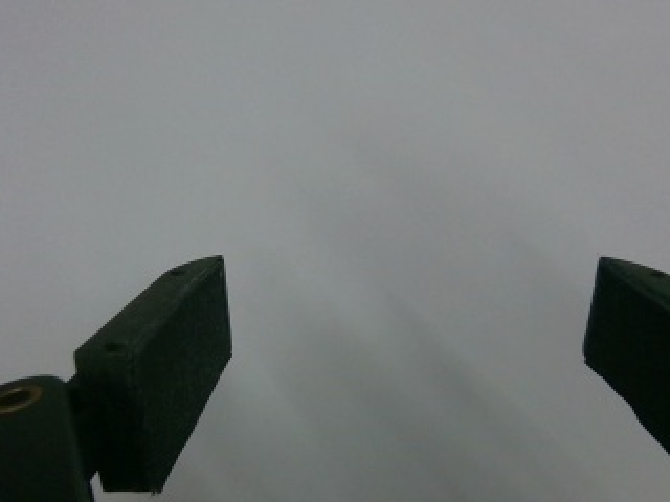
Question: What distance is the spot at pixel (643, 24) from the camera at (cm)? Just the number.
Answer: 23.7

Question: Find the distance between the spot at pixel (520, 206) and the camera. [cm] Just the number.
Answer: 16.3

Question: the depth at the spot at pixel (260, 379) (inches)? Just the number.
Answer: 4.8

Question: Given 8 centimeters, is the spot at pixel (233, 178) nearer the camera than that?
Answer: no

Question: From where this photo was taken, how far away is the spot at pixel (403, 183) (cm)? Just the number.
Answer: 16.1

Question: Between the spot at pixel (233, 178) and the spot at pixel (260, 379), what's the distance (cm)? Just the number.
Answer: 6.6

